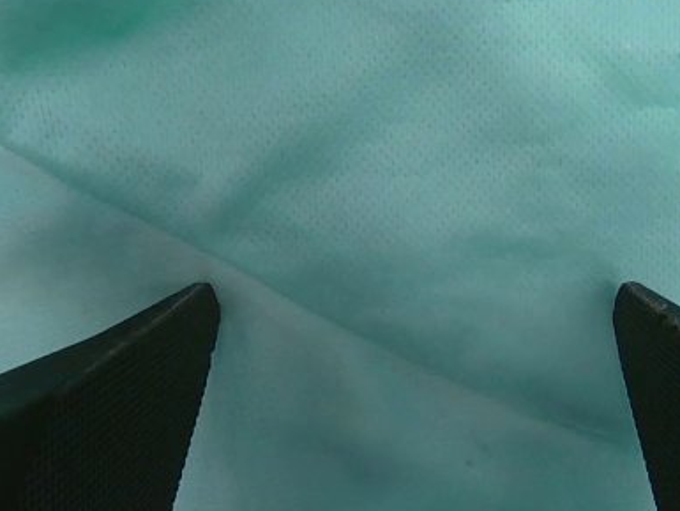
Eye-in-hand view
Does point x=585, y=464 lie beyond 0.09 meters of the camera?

yes

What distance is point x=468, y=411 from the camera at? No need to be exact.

17 centimeters

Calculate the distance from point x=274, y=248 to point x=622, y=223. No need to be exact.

8 centimeters

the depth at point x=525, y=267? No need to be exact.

15 centimeters

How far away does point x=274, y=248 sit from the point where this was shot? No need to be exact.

15 centimeters

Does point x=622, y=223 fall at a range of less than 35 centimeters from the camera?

yes

